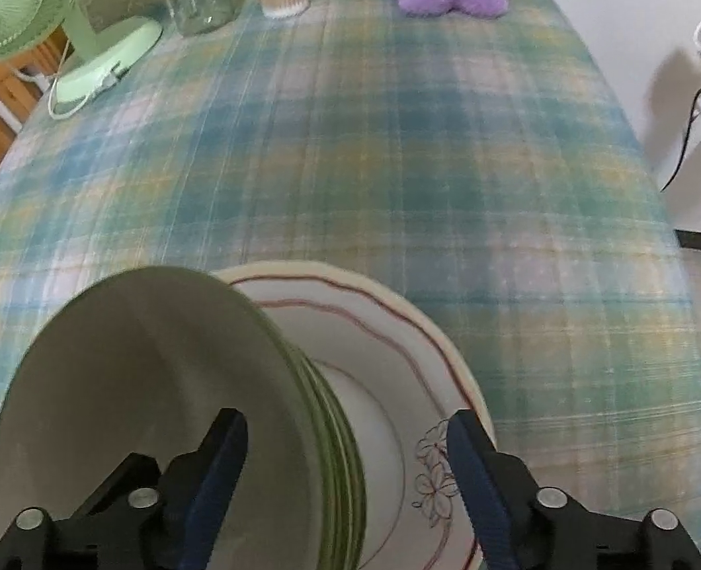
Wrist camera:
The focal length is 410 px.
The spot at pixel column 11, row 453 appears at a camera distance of 9.5 centimetres.
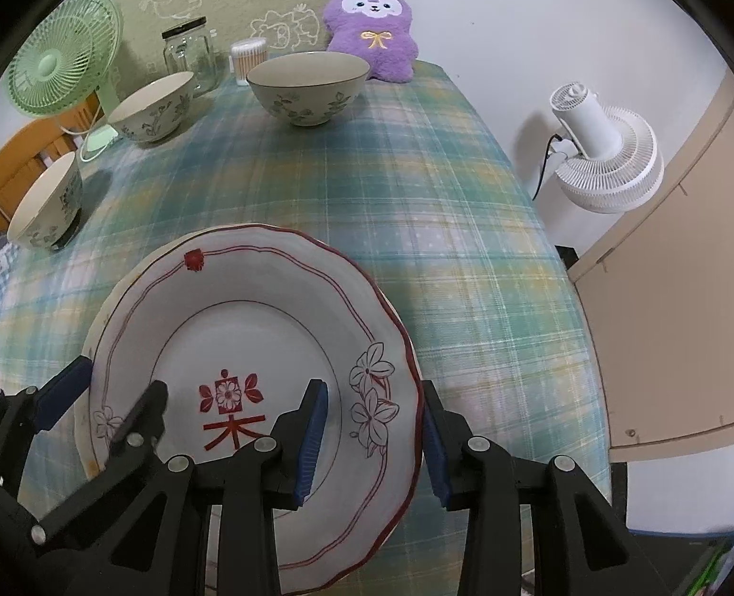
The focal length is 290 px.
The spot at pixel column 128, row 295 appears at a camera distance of 12.3 centimetres.
